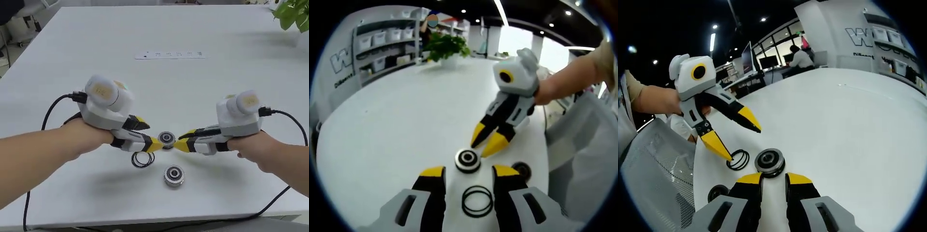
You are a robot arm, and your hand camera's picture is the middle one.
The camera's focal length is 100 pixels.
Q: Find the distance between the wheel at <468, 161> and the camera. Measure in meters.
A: 0.149
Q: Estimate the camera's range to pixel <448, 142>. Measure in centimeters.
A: 19.9
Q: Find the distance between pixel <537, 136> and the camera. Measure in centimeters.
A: 22.3
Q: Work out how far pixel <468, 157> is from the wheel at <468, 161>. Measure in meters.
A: 0.007
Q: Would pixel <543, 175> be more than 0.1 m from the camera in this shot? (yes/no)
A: Yes
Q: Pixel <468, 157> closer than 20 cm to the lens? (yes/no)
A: Yes
